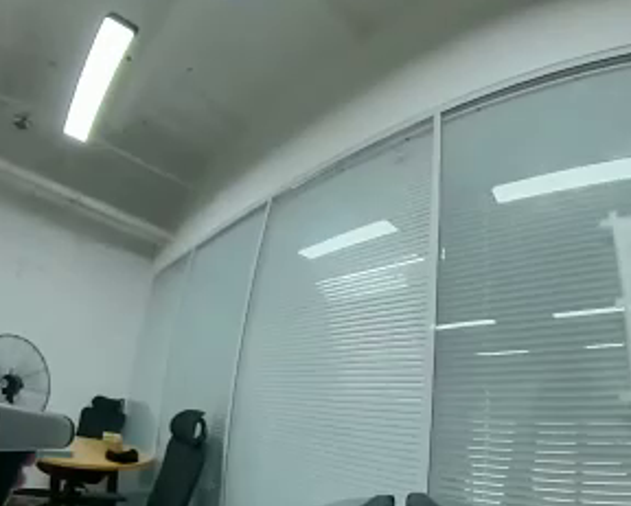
How much distance separates the camera from the point at (448, 443)? Round it. Don't use digits.
Answer:
seventy-one centimetres
In this picture, how far from the camera is the point at (204, 189)? Round it. Don't use digits.
Answer:
three hundred fourteen centimetres
Order the point at (224, 134) and the point at (261, 231) by distance to the camera: which is closest?
Answer:
the point at (261, 231)
What's the distance to the point at (364, 476) from the camera position? Round it. Don't use digits.
Answer:
eighty-four centimetres
I want the one farther from the camera, the point at (373, 325) or the point at (134, 388).
Answer:
the point at (134, 388)
